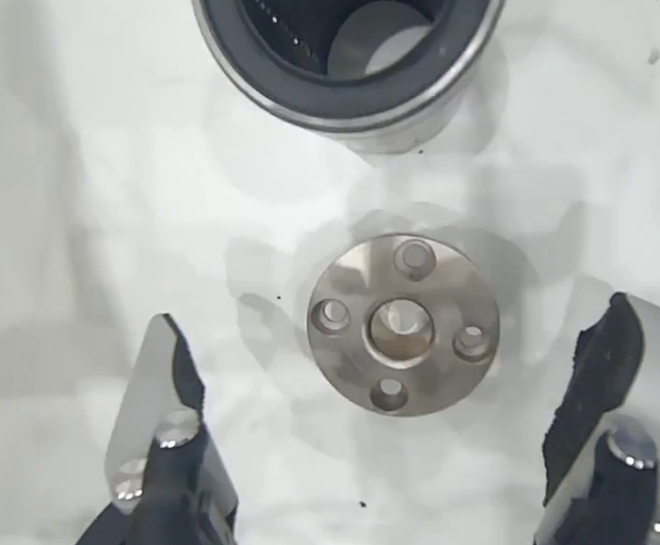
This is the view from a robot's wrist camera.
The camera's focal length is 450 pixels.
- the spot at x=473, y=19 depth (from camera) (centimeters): 7
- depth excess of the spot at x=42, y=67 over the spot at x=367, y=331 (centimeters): 4
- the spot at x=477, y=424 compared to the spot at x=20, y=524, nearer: spot at x=477, y=424
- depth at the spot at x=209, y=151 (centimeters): 15
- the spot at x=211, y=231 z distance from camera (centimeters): 16
